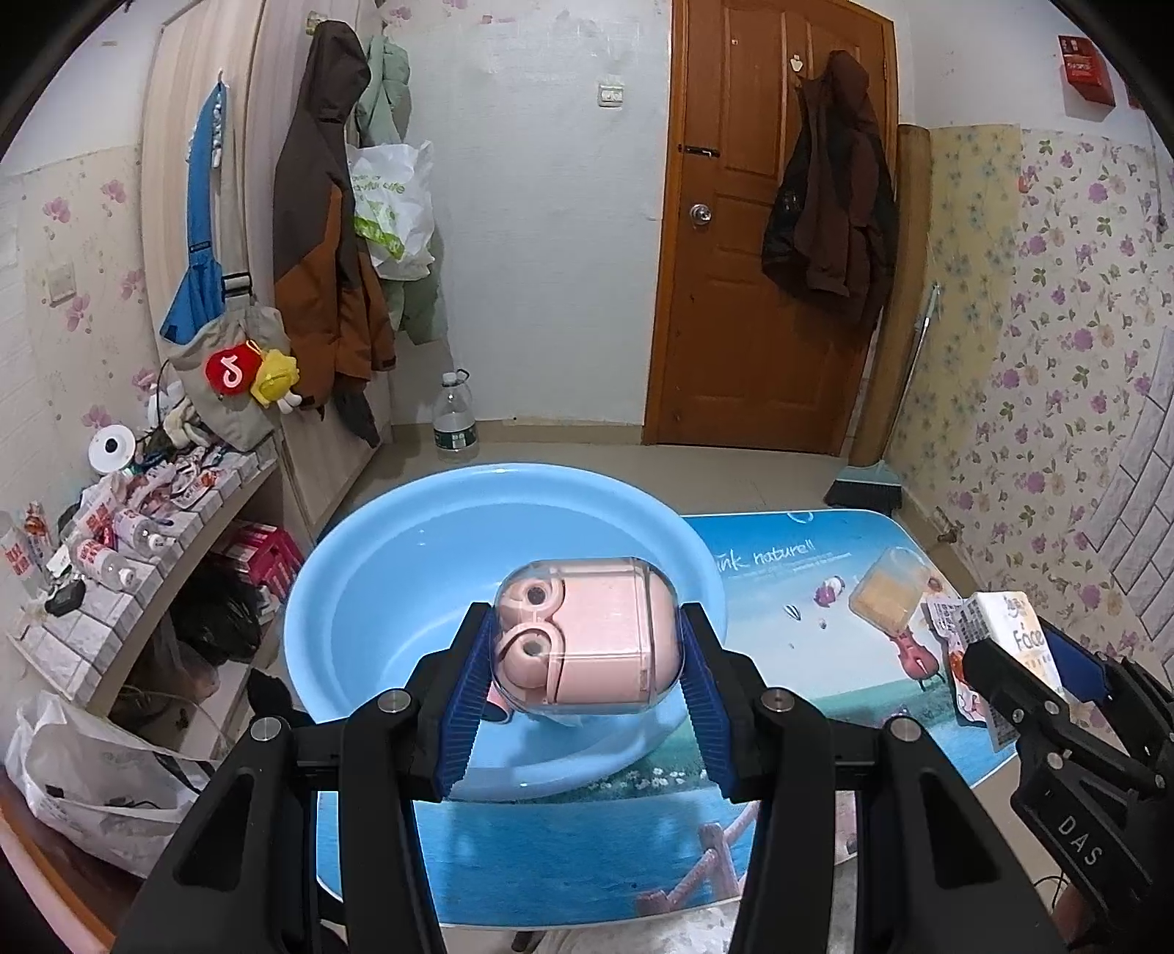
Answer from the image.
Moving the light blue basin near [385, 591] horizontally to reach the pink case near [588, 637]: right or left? right
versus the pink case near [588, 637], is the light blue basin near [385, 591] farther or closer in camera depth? farther
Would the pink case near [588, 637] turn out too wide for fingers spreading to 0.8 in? yes
